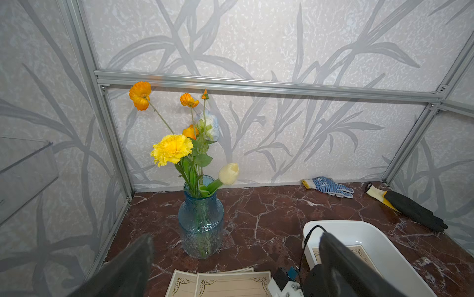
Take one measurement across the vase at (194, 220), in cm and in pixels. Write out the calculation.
True size: about 11.2 cm
Endpoints: (178, 220), (222, 221)
Size in pixels = sqrt((222 - 178)^2 + (221 - 220)^2) = 44 px
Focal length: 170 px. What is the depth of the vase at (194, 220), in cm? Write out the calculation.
Distance = focal length * true size / size in pixels = 170 * 11.2 / 44 = 43.3 cm
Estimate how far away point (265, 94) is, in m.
0.571
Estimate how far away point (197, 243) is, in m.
0.421
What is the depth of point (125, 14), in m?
0.411
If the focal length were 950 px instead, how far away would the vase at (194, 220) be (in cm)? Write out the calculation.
Distance = focal length * true size / size in pixels = 950 * 11.2 / 44 = 241.8 cm
